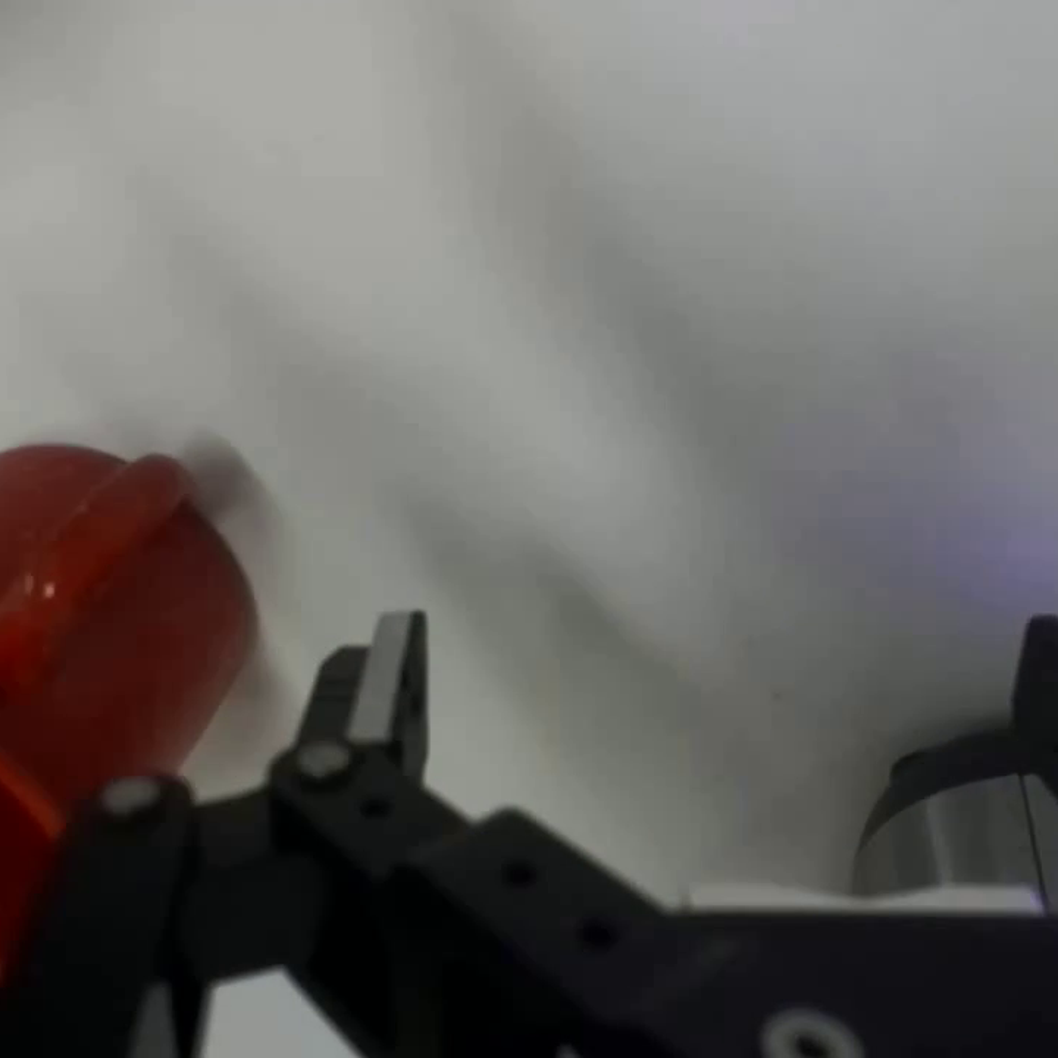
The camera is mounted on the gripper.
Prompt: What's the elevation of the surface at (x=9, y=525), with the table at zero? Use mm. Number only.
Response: 36

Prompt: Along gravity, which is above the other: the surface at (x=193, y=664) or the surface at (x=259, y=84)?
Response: surface at (x=193, y=664)

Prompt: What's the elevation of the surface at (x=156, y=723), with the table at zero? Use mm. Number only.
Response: 45

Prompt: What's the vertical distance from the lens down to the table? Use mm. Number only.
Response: 178

